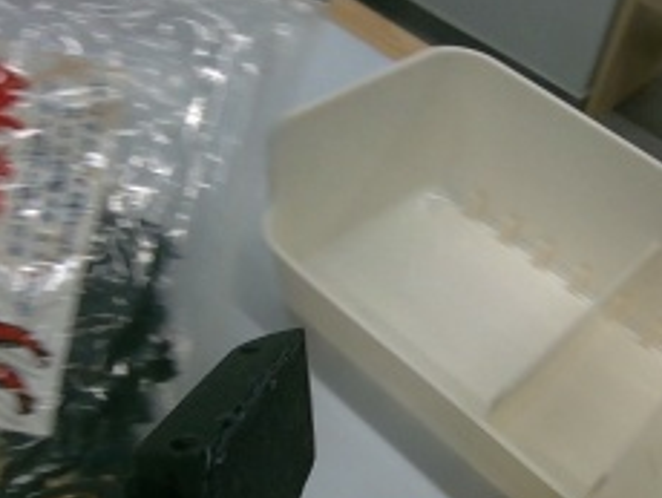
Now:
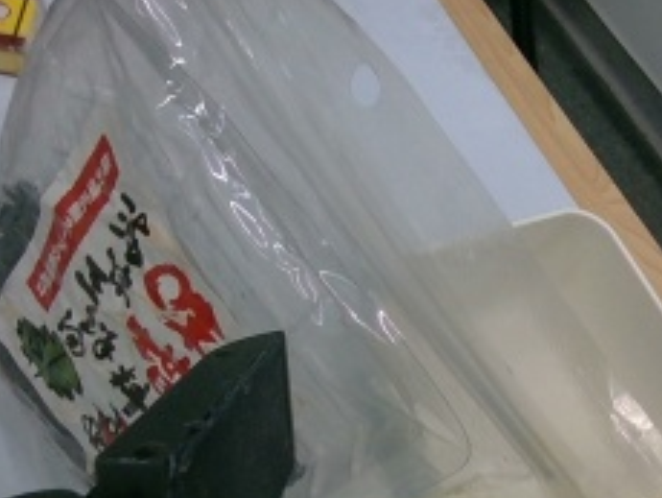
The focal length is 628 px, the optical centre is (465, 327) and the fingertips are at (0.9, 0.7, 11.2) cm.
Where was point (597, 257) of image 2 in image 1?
[485, 88]
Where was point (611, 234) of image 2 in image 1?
[492, 62]
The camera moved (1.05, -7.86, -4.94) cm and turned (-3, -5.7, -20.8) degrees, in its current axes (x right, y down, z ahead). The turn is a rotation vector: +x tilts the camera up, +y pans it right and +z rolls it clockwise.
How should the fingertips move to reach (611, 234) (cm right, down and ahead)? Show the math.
Same point in image 1: (492, 62)
Lens distortion: small
Corrected for the turn = (492, 62) rotated by (3, 5.7, 20.8) degrees = (658, 58)
Disparity in y = 58 - 234 = -176 px
Pixels from centre = 58 - 327 = -269 px
Depth = (focal length · move down - pixels from centre · move ahead) / disparity = (628 · (-7.86) - (-269) · (-4.94)) / (-176) = (-4936.08 - 1328.86) / (-176) = -6264.94 / (-176) = 35.6 cm
Right of the camera = (x - centre x) · depth / focal length = (611 - 465) · 35.6 / 628 = 8.3 cm
Down from the camera = (y - centre y) · depth / focal length = (234 - 327) · 35.6 / 628 = -5.3 cm
Offset = (right, down, depth) - fingertips = (8.3, -5.3, 35.6) - (0.9, 0.7, 11.2) = (7.4, -6.0, 24.4) cm
Between the fingers? no
